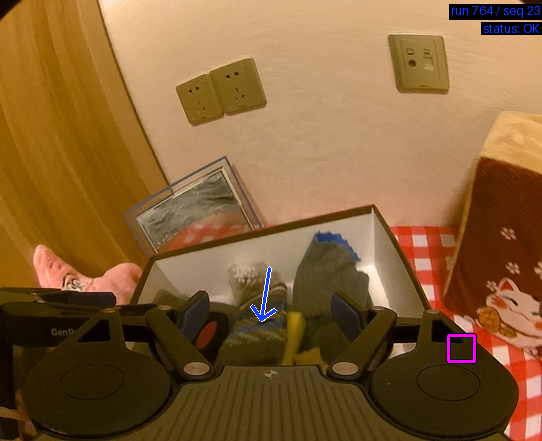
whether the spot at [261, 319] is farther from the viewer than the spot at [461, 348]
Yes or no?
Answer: Yes.
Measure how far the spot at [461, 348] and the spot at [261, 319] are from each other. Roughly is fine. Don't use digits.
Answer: Twenty-six centimetres.
